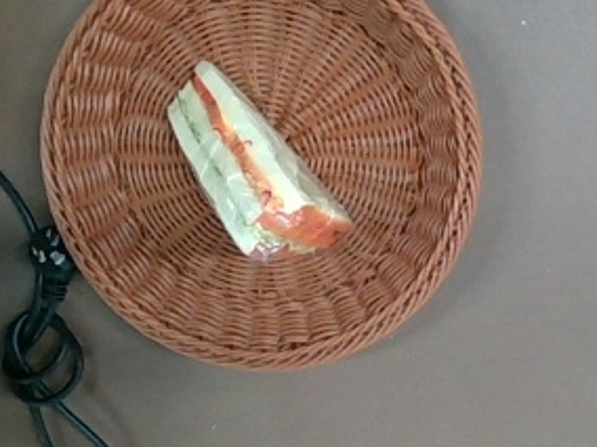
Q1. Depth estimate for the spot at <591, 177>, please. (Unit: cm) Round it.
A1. Approximately 58 centimeters.

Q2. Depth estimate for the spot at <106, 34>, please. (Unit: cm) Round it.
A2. Approximately 55 centimeters.

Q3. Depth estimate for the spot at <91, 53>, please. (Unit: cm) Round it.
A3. Approximately 56 centimeters.

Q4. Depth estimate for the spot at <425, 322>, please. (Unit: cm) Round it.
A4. Approximately 62 centimeters.

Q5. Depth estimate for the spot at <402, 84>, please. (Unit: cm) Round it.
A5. Approximately 57 centimeters.

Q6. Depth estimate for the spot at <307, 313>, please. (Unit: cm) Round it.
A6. Approximately 59 centimeters.

